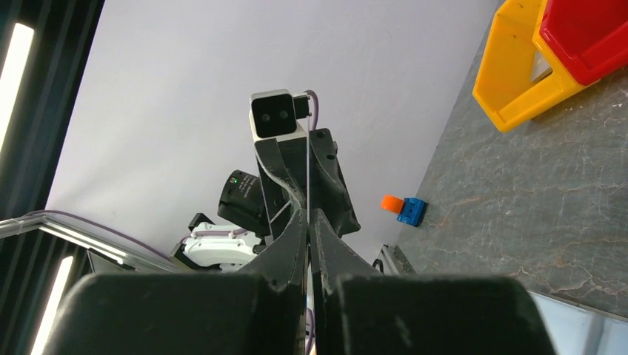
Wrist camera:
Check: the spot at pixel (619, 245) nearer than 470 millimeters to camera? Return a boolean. True
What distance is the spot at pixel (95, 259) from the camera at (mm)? Around 801 millimeters.
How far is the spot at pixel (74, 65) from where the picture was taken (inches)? Around 62.7 inches.
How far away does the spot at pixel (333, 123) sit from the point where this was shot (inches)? Around 32.5 inches.
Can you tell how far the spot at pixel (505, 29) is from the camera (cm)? Around 44.2 centimeters.
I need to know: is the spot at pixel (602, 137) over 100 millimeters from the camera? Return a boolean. True
